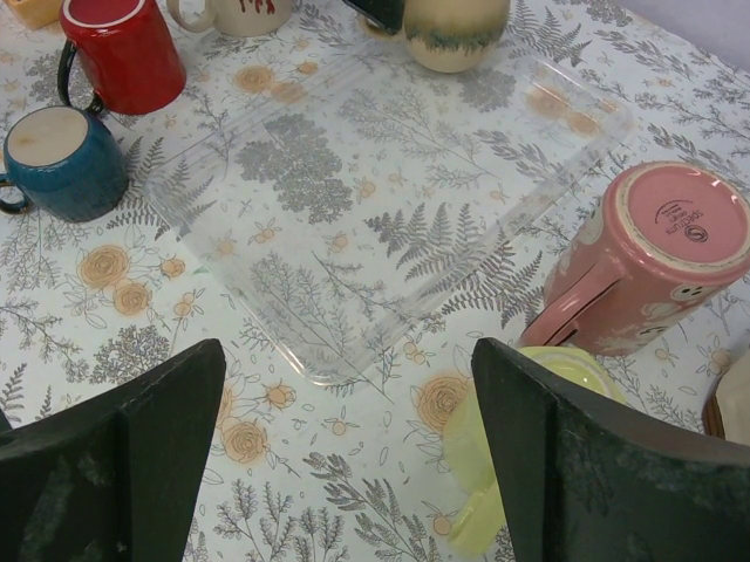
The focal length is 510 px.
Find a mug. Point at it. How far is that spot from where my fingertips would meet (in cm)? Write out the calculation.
Where the fingertips would meet: at (347, 349), depth ≈ 14.9 cm
Mug: at (665, 246), depth ≈ 27.7 cm
Ahead = object depth - fingertip depth = 27.7 - 14.9 = 12.8 cm
Right of the fingertips ≈ 17.4 cm
Down from the fingertips ≈ -4.1 cm
Distance = sqrt(ahead^2 + right^2 + down^2) = sqrt(12.8^2 + 17.4^2 + (-4.1)^2) = 22.0 cm
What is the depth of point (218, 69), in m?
0.513
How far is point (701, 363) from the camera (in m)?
0.363
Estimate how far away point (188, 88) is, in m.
0.502
